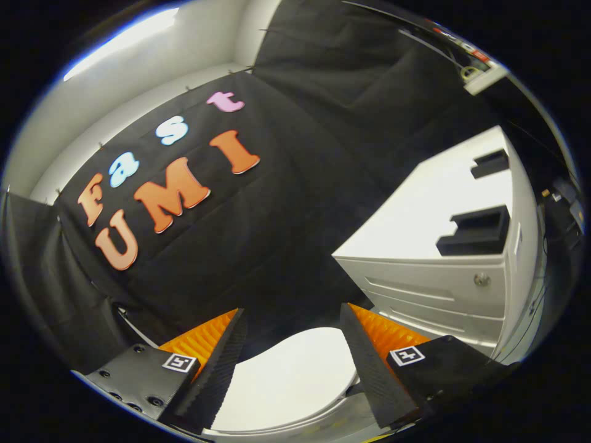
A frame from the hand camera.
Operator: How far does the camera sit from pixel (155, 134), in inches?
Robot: Somewhere near 37.1 in.
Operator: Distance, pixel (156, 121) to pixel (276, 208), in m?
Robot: Estimated: 1.096 m.
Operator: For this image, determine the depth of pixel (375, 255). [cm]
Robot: Pixel (375, 255) sits about 36.0 cm away.
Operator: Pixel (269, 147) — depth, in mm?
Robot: Around 1070 mm.
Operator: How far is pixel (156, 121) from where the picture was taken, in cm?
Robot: Roughly 95.1 cm.
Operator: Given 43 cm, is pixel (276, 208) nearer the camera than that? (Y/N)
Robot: N.
